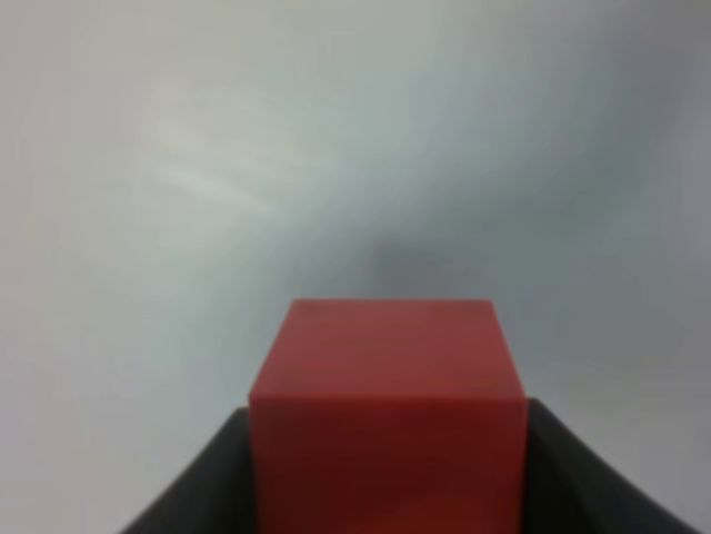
Can you see whether the spot at x=199, y=70 or the spot at x=582, y=486 is farther from the camera?
the spot at x=199, y=70

At what distance from the camera does the spot at x=18, y=388 appear?
0.185 m

please estimate depth for the spot at x=183, y=186
0.171 m

